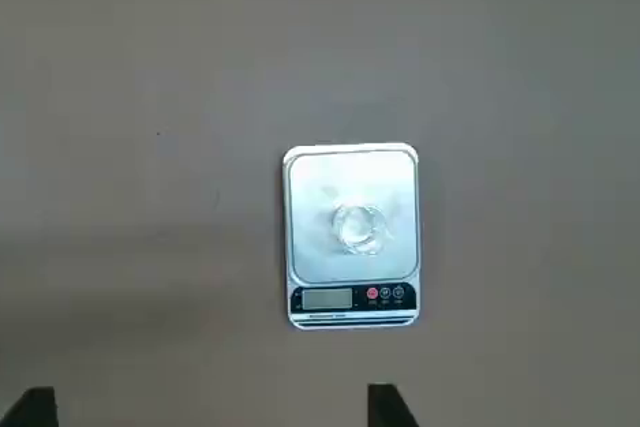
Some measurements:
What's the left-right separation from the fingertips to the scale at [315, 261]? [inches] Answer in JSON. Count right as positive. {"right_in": 3.3}
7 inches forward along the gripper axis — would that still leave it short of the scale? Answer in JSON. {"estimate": true}
